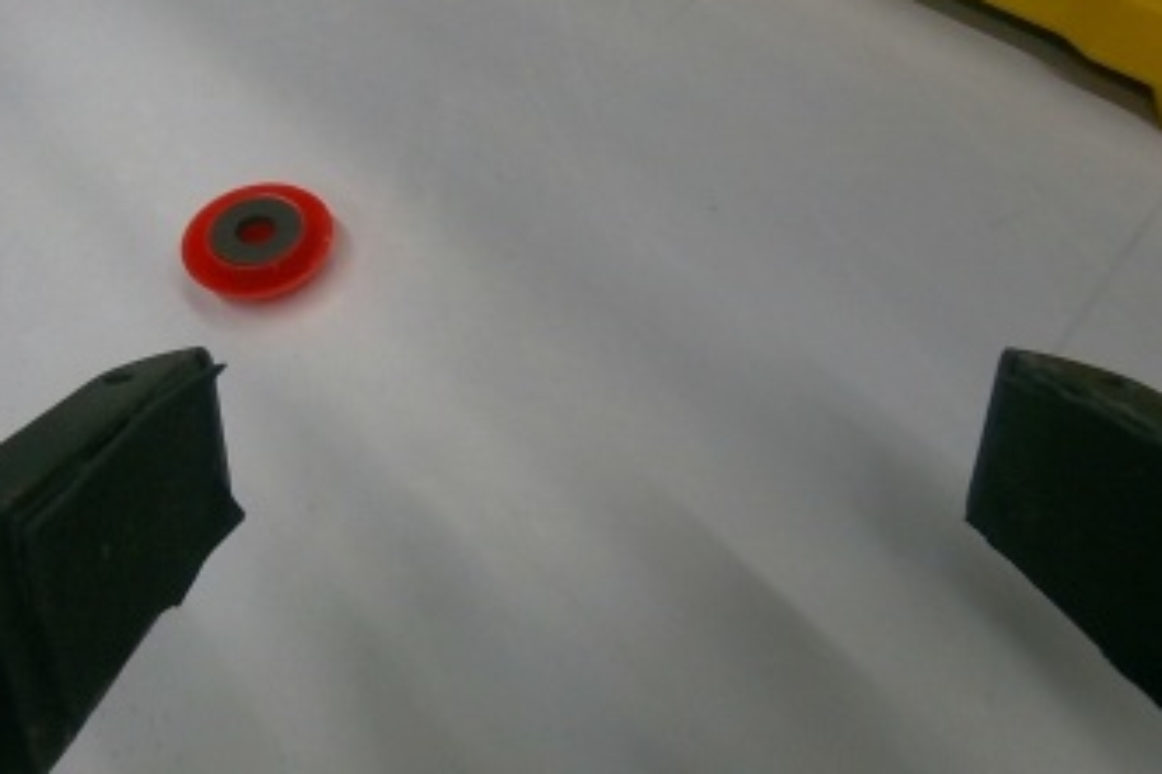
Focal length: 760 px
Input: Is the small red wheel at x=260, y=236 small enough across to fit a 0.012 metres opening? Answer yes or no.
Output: no
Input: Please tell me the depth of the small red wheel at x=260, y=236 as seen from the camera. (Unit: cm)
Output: 15.0 centimetres
